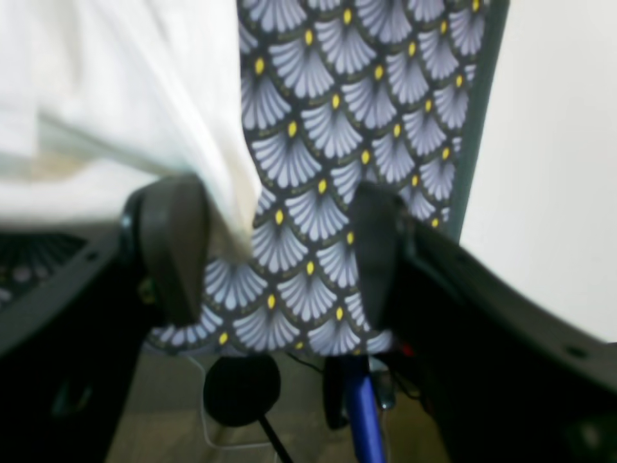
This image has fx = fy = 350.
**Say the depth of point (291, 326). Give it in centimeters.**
about 16.8cm

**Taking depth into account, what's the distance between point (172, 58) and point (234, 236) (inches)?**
about 2.6in

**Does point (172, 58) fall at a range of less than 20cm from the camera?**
yes

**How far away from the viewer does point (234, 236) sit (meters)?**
about 0.138m

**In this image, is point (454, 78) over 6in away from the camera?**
yes

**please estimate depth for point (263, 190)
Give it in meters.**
about 0.156m

